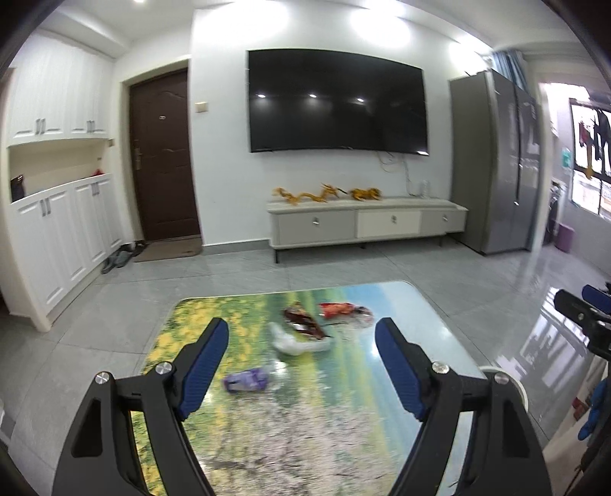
From the long cabinet at x=367, y=225, how far is the surface at x=259, y=204? Use m. Just the number. -> 0.864
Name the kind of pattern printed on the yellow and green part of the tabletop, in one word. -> Floral
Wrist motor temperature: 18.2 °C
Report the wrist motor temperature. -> 18.2 °C
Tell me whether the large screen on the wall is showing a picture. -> No, the screen is dark and only shows reflections of the lights.
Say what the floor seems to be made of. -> The floor seems to be made of glossy grey tiles.
